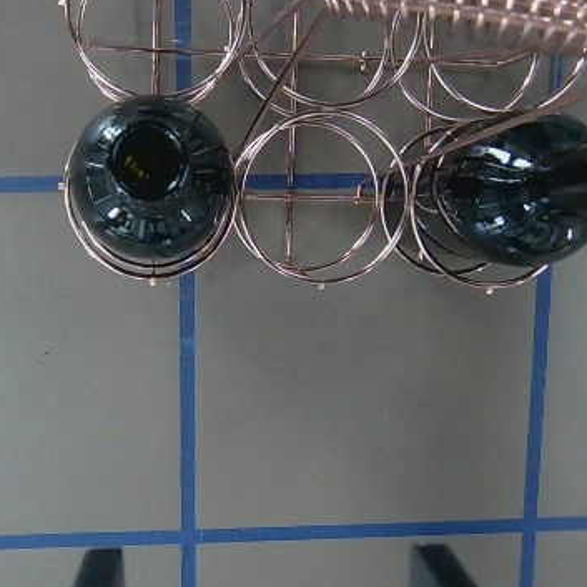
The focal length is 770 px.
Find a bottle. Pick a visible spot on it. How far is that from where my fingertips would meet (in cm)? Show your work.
Where the fingertips would meet: pixel (266, 584), depth: about 16.0 cm
Bottle: pixel (531, 192), depth: about 31.9 cm
Forward = object depth - fingertip depth = 31.9 - 16.0 = 15.9 cm
Right of the fingertips: about 12.1 cm
Down from the fingertips: about -10.3 cm
Total distance = sqrt(forward^2 + right^2 + down^2) = sqrt(15.9^2 + 12.1^2 + (-10.3)^2) = 22.5 cm
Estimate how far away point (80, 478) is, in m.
0.52
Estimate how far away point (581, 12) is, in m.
0.17
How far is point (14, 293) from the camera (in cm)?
49.7
